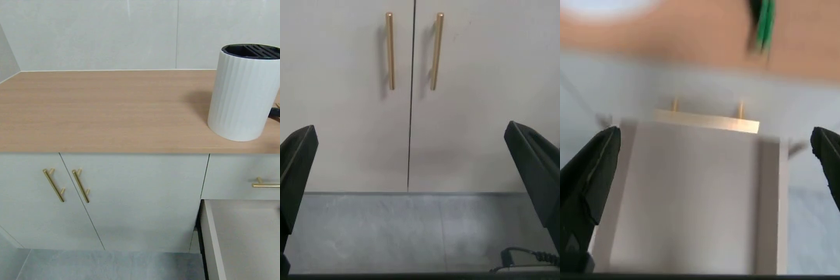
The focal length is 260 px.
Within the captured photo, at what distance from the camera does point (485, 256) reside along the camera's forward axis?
0.827 meters

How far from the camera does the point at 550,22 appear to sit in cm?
44.2

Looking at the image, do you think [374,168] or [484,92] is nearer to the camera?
[484,92]

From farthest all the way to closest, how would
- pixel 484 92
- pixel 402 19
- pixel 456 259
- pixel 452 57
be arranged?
pixel 456 259, pixel 484 92, pixel 452 57, pixel 402 19

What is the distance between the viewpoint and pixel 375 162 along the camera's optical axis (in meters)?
0.694

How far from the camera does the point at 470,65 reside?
0.489 meters

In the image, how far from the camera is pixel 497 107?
1.910 ft

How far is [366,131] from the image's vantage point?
0.598 metres

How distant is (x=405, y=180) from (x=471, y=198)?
0.989 feet

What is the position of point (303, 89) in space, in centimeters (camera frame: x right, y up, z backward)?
(-23.5, 10.1, -48.7)

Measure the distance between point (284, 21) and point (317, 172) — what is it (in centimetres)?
43.2

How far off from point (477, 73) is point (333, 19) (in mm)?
280

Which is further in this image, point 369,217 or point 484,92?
point 369,217

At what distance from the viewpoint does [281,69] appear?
44.7 centimetres

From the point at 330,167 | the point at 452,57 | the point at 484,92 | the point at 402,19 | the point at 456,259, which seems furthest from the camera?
the point at 456,259

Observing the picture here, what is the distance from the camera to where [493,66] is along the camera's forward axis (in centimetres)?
49.8

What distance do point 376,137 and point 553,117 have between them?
417mm

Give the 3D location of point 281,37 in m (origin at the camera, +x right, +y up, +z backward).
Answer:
(-0.232, 0.172, -0.403)

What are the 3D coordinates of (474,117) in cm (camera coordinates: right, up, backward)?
(12.3, 5.1, -59.9)

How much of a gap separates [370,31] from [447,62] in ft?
0.495

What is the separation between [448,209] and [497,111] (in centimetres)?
45.8

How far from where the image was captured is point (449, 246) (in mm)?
834
